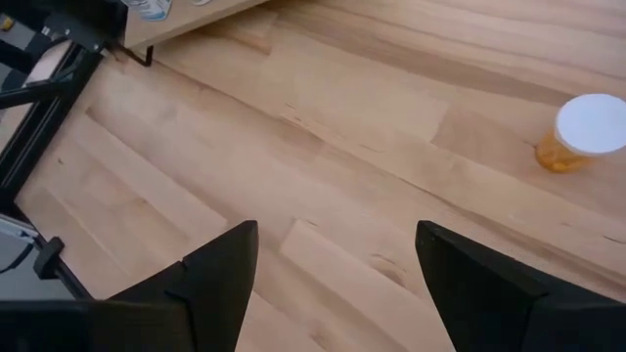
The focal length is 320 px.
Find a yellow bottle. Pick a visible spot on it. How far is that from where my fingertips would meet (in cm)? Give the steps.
Where the fingertips would meet: at (341, 232), depth: about 10.9 cm
Yellow bottle: at (588, 136), depth: about 21.9 cm
Ahead = object depth - fingertip depth = 21.9 - 10.9 = 11.0 cm
Right of the fingertips: about 18.3 cm
Down from the fingertips: about -4.8 cm
Distance = sqrt(ahead^2 + right^2 + down^2) = sqrt(11.0^2 + 18.3^2 + (-4.8)^2) = 21.9 cm
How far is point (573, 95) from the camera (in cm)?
28.8
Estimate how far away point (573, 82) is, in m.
0.290
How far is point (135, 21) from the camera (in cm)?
48.1
